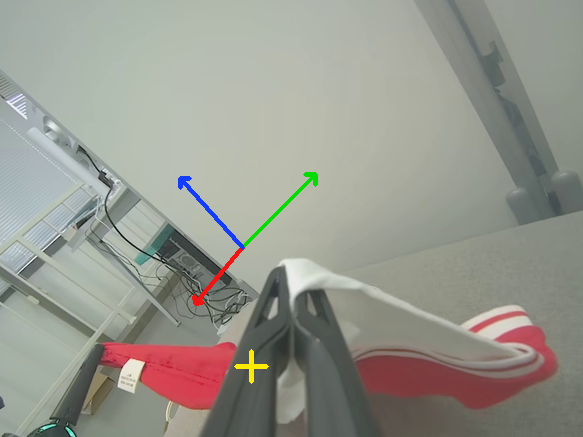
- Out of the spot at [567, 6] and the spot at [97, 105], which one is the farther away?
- The spot at [97, 105]
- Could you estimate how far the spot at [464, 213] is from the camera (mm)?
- 672 mm
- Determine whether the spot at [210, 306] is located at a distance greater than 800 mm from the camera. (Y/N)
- Y
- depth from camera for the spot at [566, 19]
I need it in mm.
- 429 mm
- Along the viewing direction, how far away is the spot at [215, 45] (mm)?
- 653 mm
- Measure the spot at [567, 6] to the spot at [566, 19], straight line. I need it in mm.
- 16 mm
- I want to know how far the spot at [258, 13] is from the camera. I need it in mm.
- 584 mm
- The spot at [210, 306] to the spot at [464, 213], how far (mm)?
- 1519 mm
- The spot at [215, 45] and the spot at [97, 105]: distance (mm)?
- 422 mm
